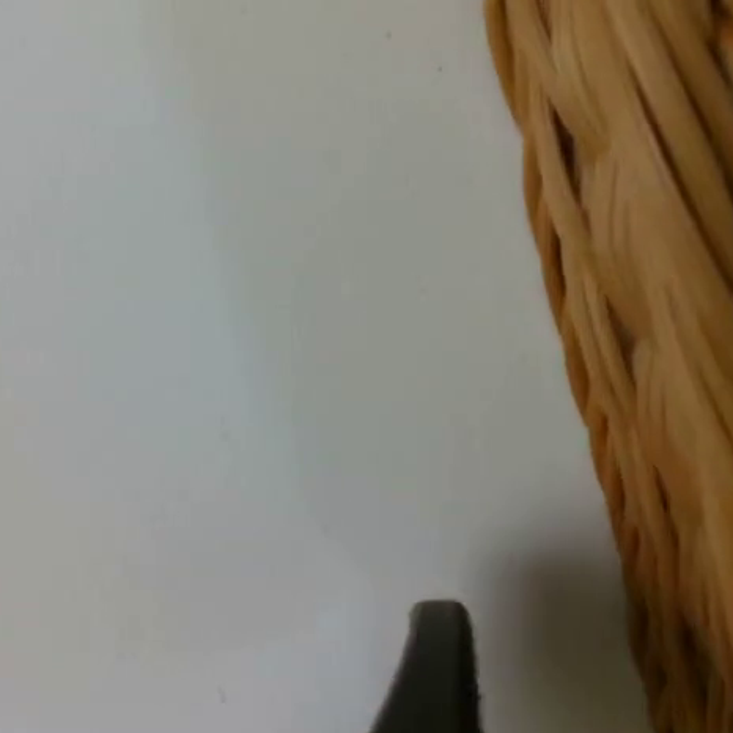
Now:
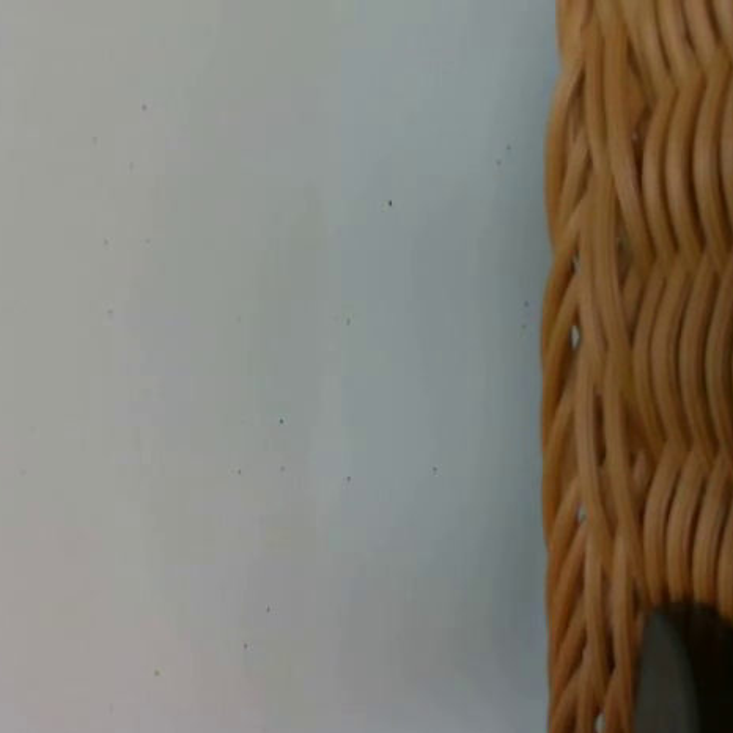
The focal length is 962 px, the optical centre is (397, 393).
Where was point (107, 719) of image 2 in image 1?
out of view
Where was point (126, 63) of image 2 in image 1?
out of view
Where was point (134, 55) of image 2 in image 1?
out of view
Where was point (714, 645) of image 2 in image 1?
on the gripper
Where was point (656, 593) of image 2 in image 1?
moved
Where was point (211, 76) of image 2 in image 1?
out of view
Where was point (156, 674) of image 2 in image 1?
out of view
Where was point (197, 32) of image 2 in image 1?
out of view
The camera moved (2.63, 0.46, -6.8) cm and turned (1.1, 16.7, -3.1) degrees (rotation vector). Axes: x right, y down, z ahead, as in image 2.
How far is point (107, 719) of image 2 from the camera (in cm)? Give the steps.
Same point in image 1: out of view, so can't triangulate
Estimated depth ~ 22.1 cm
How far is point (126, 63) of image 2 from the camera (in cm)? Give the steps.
Same point in image 1: out of view, so can't triangulate
Estimated depth ~ 21.2 cm
